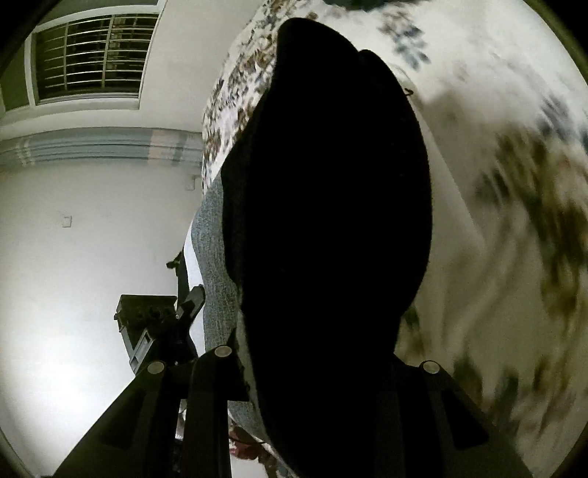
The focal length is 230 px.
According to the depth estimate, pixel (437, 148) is 0.15 m from the camera.
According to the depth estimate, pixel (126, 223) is 1.64 m from the camera.
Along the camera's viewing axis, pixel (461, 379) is 0.13 m out.
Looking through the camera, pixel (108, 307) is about 1.40 m away.
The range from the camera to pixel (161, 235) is 1.82 m.
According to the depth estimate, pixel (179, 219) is 1.95 m from the camera.
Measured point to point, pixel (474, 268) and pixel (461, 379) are 0.09 m apart.
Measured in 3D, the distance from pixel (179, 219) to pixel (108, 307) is 1.06 m.
